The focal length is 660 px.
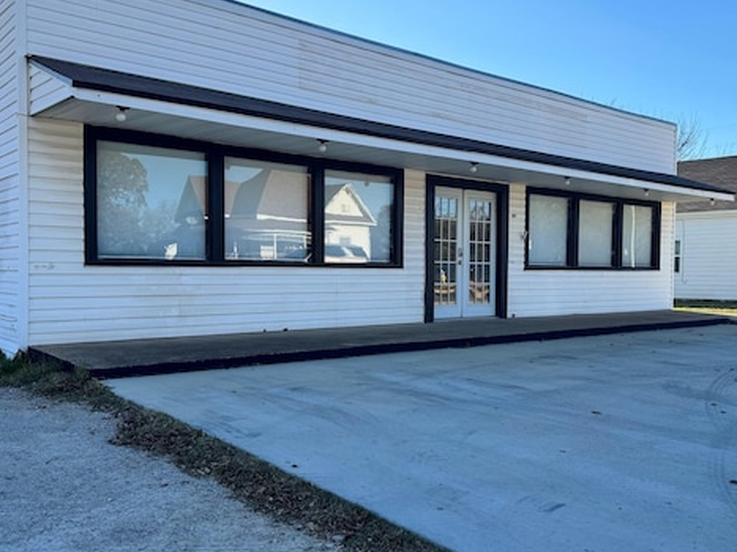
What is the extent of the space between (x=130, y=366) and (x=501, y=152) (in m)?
6.43

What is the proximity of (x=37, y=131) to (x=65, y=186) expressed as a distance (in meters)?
0.64

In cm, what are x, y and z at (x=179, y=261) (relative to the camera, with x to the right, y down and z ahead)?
(-237, -18, 828)

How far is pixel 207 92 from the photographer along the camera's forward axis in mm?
8143

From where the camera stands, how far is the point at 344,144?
8435 mm

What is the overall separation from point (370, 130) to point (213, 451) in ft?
18.5

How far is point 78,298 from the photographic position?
7.53 meters

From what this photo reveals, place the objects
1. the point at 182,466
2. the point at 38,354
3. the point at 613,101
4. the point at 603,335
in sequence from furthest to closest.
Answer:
the point at 613,101
the point at 603,335
the point at 38,354
the point at 182,466

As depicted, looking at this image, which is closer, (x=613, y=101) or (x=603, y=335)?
(x=603, y=335)

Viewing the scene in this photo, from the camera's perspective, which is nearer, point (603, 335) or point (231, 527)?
point (231, 527)

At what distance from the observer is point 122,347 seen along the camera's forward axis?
7.18 m

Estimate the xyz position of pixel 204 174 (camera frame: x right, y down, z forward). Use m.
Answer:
(-2.09, -1.30, 8.48)

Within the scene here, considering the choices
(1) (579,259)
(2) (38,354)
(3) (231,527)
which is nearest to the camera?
(3) (231,527)

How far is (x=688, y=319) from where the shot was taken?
1237cm

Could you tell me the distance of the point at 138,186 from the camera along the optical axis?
8.02 m

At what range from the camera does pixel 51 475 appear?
12.2 feet

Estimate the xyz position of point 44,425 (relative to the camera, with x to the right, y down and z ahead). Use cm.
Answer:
(-234, 108, 477)

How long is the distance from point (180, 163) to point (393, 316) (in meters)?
4.04

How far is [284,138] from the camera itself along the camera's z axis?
813cm

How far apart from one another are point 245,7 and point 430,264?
4.75 meters

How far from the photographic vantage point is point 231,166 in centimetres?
868

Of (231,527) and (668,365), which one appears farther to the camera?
(668,365)

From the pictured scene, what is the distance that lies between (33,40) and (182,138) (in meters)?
1.82
